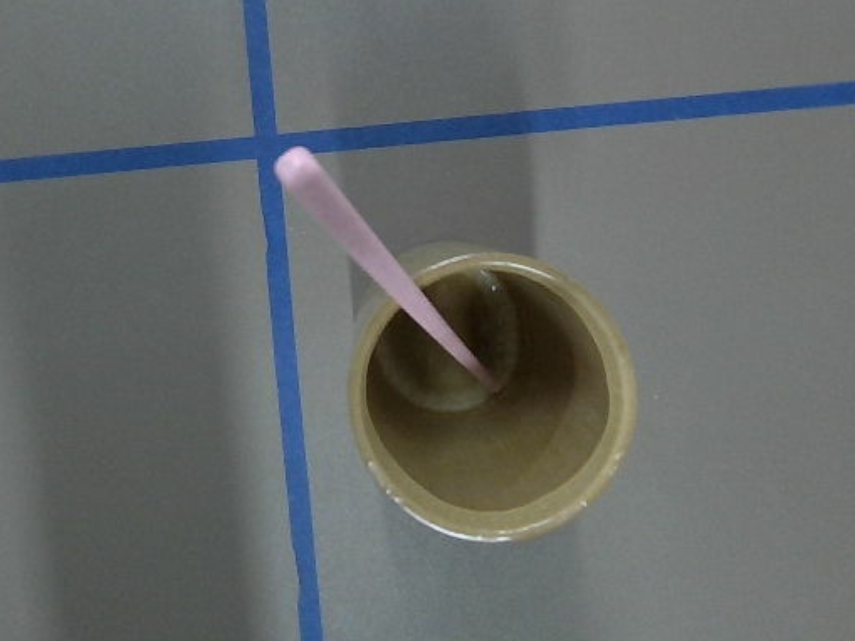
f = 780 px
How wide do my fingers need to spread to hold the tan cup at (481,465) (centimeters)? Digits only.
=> 8
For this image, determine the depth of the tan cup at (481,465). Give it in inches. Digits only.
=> 10
